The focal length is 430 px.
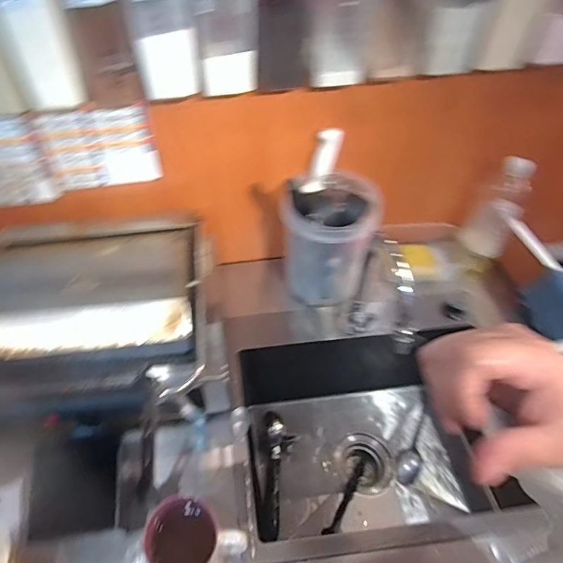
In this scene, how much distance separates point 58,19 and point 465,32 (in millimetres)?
573

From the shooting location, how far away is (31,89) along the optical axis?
1.861 ft

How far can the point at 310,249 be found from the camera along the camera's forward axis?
81.1 centimetres

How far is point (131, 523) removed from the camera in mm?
625

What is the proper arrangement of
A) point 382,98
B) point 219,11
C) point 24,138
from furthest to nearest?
point 382,98 → point 24,138 → point 219,11

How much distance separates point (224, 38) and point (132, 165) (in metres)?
0.275

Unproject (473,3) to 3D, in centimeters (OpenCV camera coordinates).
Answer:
(26.7, -39.1, 60.0)

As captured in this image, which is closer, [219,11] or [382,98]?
[219,11]

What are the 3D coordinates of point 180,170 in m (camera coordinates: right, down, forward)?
(-0.185, -0.203, 0.756)

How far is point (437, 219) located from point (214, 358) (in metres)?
0.571

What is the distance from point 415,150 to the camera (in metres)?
0.839

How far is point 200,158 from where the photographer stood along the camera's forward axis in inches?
29.42

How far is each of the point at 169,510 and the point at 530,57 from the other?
83.6 centimetres

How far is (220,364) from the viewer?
705 millimetres

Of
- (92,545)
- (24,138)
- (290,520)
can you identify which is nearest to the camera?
(92,545)

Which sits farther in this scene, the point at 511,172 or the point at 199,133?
the point at 511,172

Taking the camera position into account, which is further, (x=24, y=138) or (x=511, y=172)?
(x=511, y=172)

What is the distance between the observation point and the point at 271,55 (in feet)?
1.969

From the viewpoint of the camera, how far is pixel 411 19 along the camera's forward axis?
0.614 metres

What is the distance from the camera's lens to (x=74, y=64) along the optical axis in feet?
1.817

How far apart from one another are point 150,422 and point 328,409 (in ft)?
1.632

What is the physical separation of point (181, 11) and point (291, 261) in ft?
1.568

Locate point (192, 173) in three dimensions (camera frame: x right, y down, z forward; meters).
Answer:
(-0.166, -0.200, 0.766)
